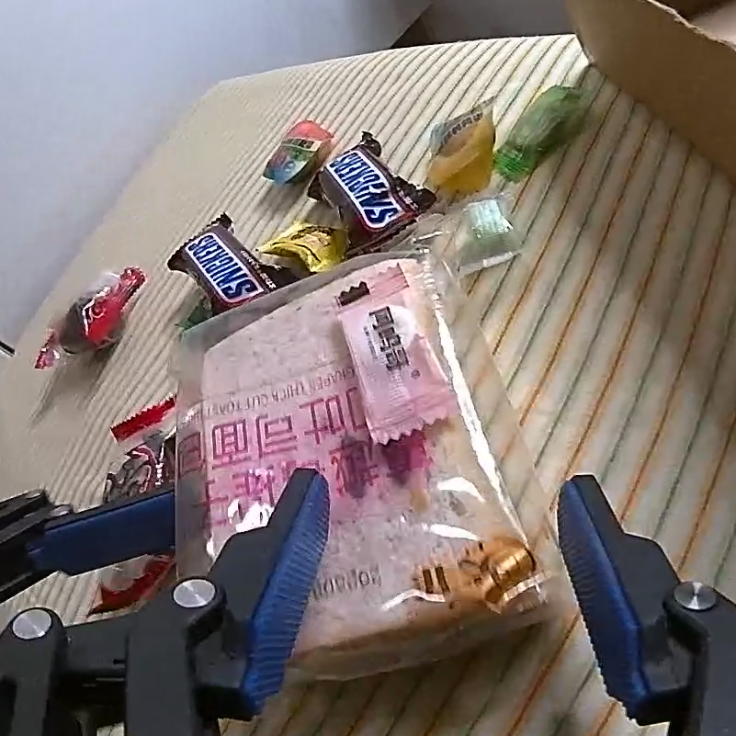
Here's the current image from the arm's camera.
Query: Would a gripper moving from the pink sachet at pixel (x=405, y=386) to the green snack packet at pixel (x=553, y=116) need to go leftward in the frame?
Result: no
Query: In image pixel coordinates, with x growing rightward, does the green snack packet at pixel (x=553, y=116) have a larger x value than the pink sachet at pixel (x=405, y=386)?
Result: yes
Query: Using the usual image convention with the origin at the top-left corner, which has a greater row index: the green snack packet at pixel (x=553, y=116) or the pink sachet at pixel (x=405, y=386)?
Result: the pink sachet
